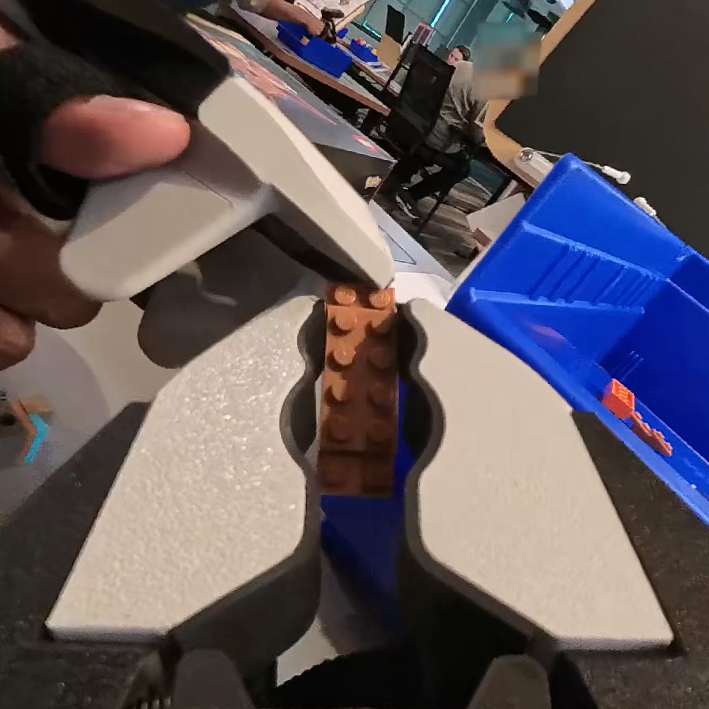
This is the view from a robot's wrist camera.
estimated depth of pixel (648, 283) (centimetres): 36.9
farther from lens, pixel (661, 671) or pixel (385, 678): pixel (385, 678)
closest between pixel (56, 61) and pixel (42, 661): pixel (42, 661)
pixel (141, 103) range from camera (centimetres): 12.6
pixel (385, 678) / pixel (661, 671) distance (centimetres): 17.0
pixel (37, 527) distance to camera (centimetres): 7.5
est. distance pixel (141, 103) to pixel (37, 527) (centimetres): 9.0
